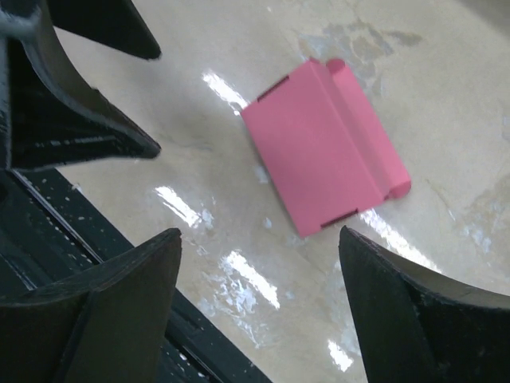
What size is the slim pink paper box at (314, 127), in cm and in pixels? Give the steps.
Real size ≈ 12.5 cm
Opposite edges: (288, 75), (357, 210)
Size in pixels = √((357 − 288)² + (210 − 75)²) = 152 px
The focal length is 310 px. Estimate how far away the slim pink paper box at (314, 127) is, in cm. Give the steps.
Depth = focal length × real size / size in pixels = 310 × 12.5 / 152 = 25.5 cm
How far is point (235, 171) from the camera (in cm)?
30.8
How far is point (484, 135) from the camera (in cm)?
28.4
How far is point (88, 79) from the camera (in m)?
0.332
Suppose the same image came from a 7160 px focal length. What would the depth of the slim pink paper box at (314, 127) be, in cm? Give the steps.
Depth = focal length × real size / size in pixels = 7160 × 12.5 / 152 = 588.8 cm
